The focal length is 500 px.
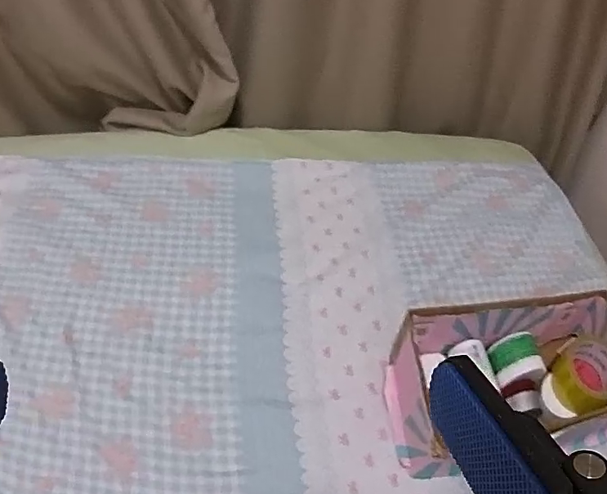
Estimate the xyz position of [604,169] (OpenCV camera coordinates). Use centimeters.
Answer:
(70.1, -16.2, 100.2)

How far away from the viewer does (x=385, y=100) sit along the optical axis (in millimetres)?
1050

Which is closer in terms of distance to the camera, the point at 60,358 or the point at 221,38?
the point at 60,358

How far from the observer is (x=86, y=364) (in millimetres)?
608

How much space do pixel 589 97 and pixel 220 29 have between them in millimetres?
809

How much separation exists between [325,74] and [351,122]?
12.6 centimetres

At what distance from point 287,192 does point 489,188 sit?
16.30 inches

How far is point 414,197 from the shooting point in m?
0.922

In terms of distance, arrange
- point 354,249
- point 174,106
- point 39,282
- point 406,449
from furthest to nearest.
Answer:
point 174,106, point 354,249, point 39,282, point 406,449

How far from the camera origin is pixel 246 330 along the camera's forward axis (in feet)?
2.263

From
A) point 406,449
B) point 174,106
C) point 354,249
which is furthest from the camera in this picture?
point 174,106

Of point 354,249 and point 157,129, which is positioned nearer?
point 354,249

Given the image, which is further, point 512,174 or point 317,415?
point 512,174

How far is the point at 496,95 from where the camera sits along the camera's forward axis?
1090 mm

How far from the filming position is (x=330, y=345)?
2.254ft

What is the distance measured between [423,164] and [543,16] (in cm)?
43.4

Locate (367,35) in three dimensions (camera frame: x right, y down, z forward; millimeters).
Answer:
(139, -421, 948)

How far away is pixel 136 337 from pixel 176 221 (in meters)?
0.237

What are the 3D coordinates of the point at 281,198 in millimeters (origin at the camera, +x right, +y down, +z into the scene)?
(-38, -86, 882)

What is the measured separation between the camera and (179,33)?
2.823 feet

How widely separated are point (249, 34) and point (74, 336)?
0.649 metres

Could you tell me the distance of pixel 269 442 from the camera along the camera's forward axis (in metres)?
0.577

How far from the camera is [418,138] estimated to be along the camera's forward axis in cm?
108.1
